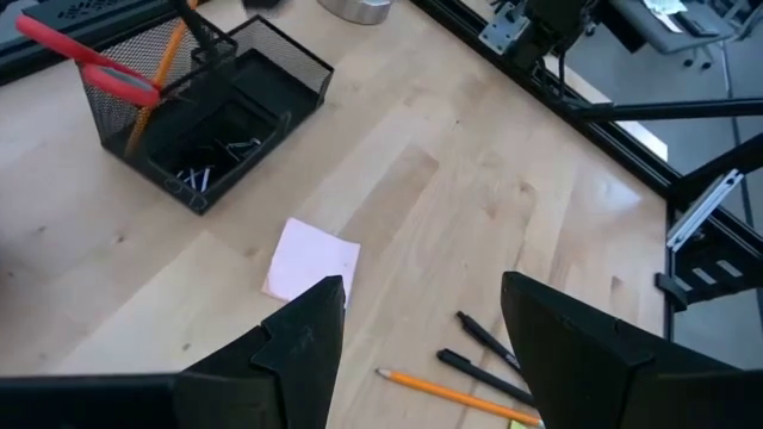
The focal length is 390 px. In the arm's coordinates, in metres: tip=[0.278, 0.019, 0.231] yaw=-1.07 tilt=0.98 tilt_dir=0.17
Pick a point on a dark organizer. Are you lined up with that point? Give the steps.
Dark organizer: at (242, 93)
Where the gripper would land, going straight down: (266, 392)
Offset right in the image ≈ -0.069 m
Offset up in the image ≈ 0.246 m
Image right, in the arm's axes = (cos(yaw), sin(yaw)) = (cos(-1.07), sin(-1.07)) = (0.480, -0.877)
Image up, in the arm's axes = (-sin(yaw), cos(yaw)) = (0.877, 0.480)
Move = offset right * image right + offset up * image up = -0.069 * (0.480, -0.877) + 0.246 * (0.877, 0.480) = (0.183, 0.179) m
Goal = tip + move = (0.278, 0.019) + (0.183, 0.179) = (0.461, 0.198) m
Distance to move = sqrt(0.183^2 + 0.179^2) = 0.256 m
Lined up (within 0.02 m)? 0.256 >= 0.02, so no
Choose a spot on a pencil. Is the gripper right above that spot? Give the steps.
Pencil: at (398, 377)
Where the gripper would land, going straight down: (266, 392)
Offset right in the image ≈ 0.110 m
Offset up in the image ≈ 0.017 m
Image right, in the arm's axes = (cos(yaw), sin(yaw)) = (cos(-1.07), sin(-1.07)) = (0.480, -0.877)
Image up, in the arm's axes = (-sin(yaw), cos(yaw)) = (0.877, 0.480)
Move = offset right * image right + offset up * image up = 0.110 * (0.480, -0.877) + 0.017 * (0.877, 0.480) = (0.068, -0.088) m
Goal = tip + move = (0.278, 0.019) + (0.068, -0.088) = (0.346, -0.069) m
Distance to move = sqrt(0.068^2 + (-0.088)^2) = 0.111 m
Lined up (within 0.02 m)? 0.111 >= 0.02, so no
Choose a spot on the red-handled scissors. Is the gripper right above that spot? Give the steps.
Red-handled scissors: at (107, 75)
Where the gripper would land, going straight down: (266, 392)
Offset right in the image ≈ -0.136 m
Offset up in the image ≈ 0.146 m
Image right, in the arm's axes = (cos(yaw), sin(yaw)) = (cos(-1.07), sin(-1.07)) = (0.480, -0.877)
Image up, in the arm's axes = (-sin(yaw), cos(yaw)) = (0.877, 0.480)
Move = offset right * image right + offset up * image up = -0.136 * (0.480, -0.877) + 0.146 * (0.877, 0.480) = (0.063, 0.189) m
Goal = tip + move = (0.278, 0.019) + (0.063, 0.189) = (0.341, 0.208) m
Distance to move = sqrt(0.063^2 + 0.189^2) = 0.199 m
Lined up (within 0.02 m)? 0.199 >= 0.02, so no
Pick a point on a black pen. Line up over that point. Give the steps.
Black pen: at (448, 356)
Where the gripper would land, going straight down: (266, 392)
Offset right in the image ≈ 0.160 m
Offset up in the image ≈ 0.038 m
Image right, in the arm's axes = (cos(yaw), sin(yaw)) = (cos(-1.07), sin(-1.07)) = (0.480, -0.877)
Image up, in the arm's axes = (-sin(yaw), cos(yaw)) = (0.877, 0.480)
Move = offset right * image right + offset up * image up = 0.160 * (0.480, -0.877) + 0.038 * (0.877, 0.480) = (0.110, -0.122) m
Goal = tip + move = (0.278, 0.019) + (0.110, -0.122) = (0.388, -0.103) m
Distance to move = sqrt(0.110^2 + (-0.122)^2) = 0.164 m
Lined up before the move (within 0.02 m)? 0.164 >= 0.02, so no
